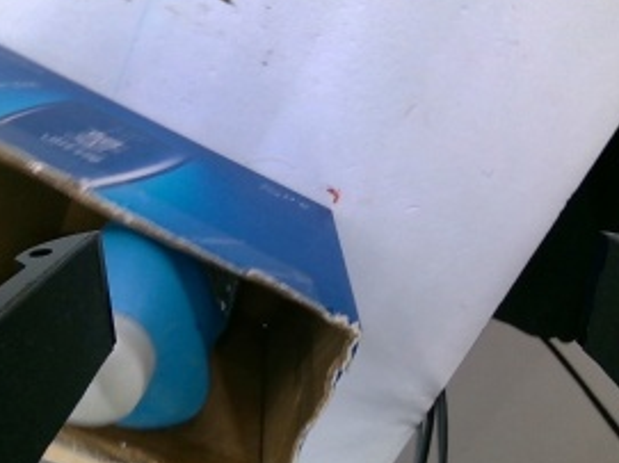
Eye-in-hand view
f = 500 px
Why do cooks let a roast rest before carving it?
Resting helps the meat keep more of its juices when it is cut.
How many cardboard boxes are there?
There is one cardboard box.
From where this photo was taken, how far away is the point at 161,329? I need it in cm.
16 centimetres
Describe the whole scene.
A blue cardboard box with a torn, open side rests on a white tabletop that has a few small marks on it. Inside the box is a smooth blue and white object. Black gripper fingers show at the left and right edges, and dark cables hang past the edge of the table.
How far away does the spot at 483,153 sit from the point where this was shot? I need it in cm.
33 centimetres
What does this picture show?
An open blue cardboard box with a rounded blue and white object inside sits on a white surface, seen between dark gripper fingers.
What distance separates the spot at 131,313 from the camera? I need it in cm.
15 centimetres
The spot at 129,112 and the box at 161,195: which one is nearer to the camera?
the box at 161,195
